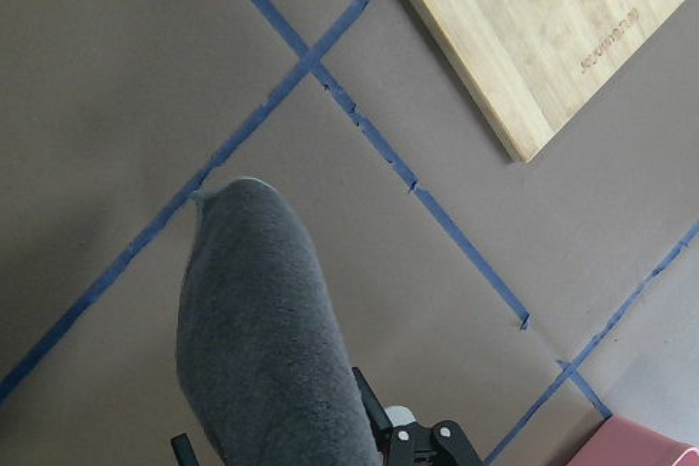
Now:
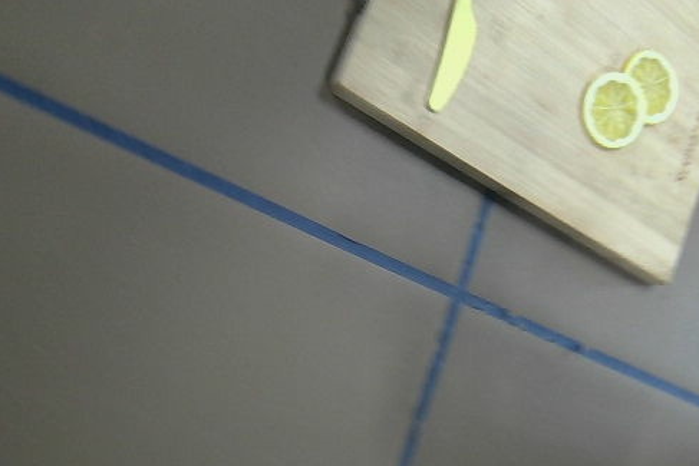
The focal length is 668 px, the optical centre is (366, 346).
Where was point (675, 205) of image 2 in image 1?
[567, 89]
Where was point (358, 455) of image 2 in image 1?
[136, 167]
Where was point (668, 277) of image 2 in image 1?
[529, 157]
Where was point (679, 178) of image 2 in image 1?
[584, 64]
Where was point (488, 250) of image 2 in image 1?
[361, 30]
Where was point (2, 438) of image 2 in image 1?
out of view
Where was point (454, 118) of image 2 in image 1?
out of view
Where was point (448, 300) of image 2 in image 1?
[298, 61]
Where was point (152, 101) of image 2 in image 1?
out of view
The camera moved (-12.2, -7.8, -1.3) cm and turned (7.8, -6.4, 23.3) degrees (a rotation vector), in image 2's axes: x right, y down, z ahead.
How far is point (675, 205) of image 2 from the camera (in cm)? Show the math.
Match in image 1: (567, 89)
Lens distortion: small
Corrected for the turn = (567, 89) rotated by (-7.8, 6.4, -23.3) degrees = (537, 109)
Shift in x = 537 - 675 = -138 px
Pixels from centre = 537 - 366 = 171 px
Depth = (focal length · move right - pixels from centre · move ahead) / shift = (668 · (-12.2) - 171 · (-1.3)) / (-138) = (-8149.6 - (-222.3)) / (-138) = -7927.3 / (-138) = 57.4 cm
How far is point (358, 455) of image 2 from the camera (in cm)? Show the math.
Match in image 1: (136, 167)
Lens distortion: small
Corrected for the turn = (136, 167) rotated by (-7.8, 6.4, -23.3) degrees = (187, 348)
Shift in x = 187 - 358 = -171 px
Pixels from centre = 187 - 366 = -179 px
Depth = (focal length · move right - pixels from centre · move ahead) / shift = (668 · (-12.2) - (-179) · (-1.3)) / (-171) = (-8149.6 - 232.7) / (-171) = -8382.3 / (-171) = 49.0 cm
